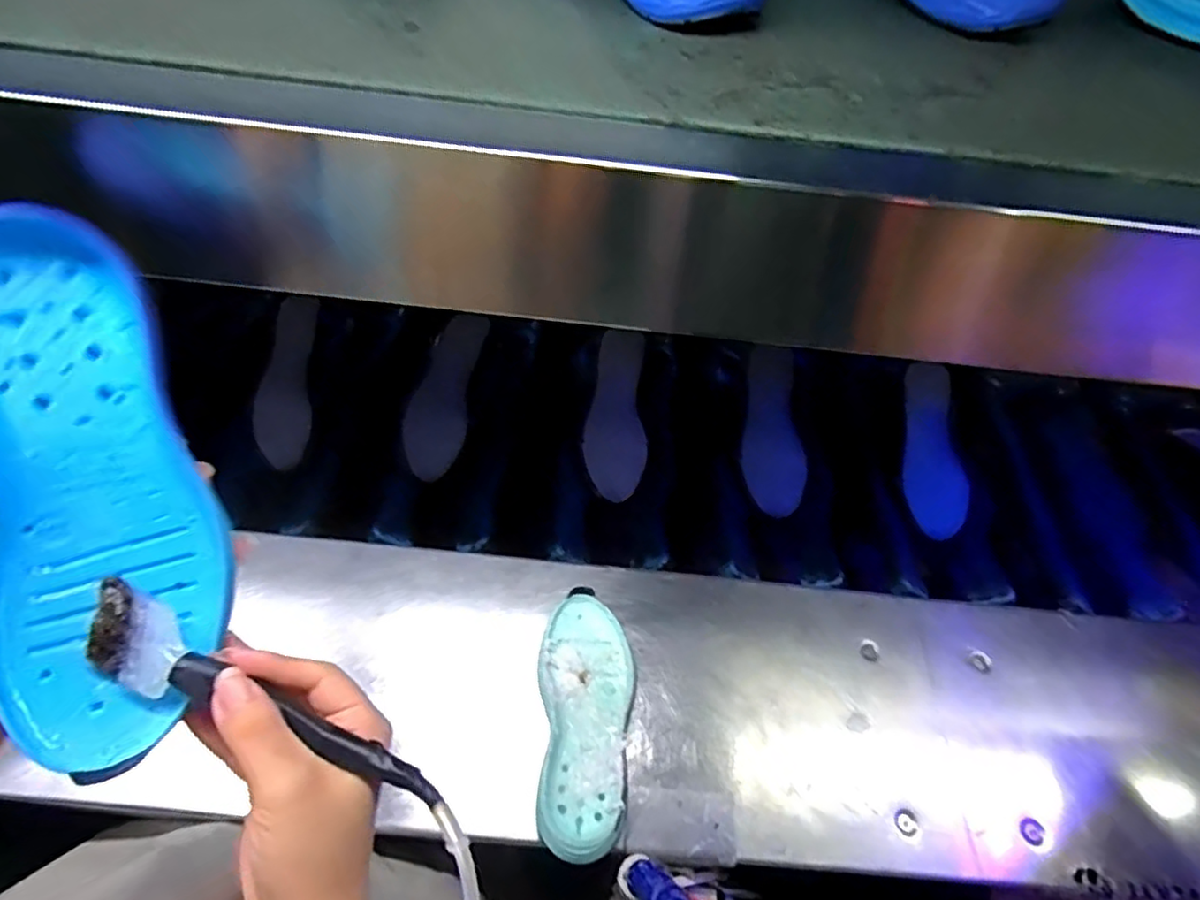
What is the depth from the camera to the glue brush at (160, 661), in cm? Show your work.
Opposite edges: (94, 616), (469, 846)
Actual size parallel to the image plane ≈ 19.2 cm
Size in the image = √((469 - 94)² + (846 - 616)²) = 440 px
Focal length ≈ 620 px
Depth = focal length × actual size / size in the image = 620 × 19.2 / 440 = 27.1 cm
